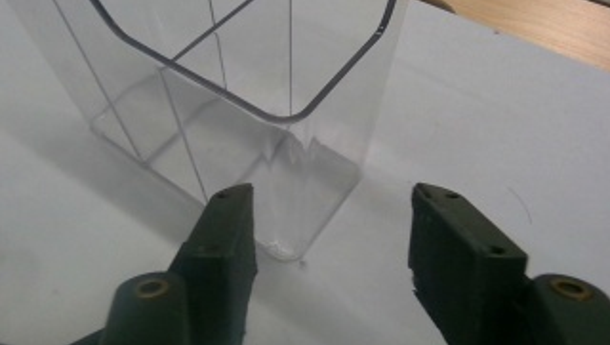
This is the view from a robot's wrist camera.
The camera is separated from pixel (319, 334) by 152 millimetres.
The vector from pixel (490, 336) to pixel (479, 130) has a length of 154 millimetres.
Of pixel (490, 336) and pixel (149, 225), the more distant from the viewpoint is pixel (149, 225).
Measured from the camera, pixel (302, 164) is 111 millimetres away.
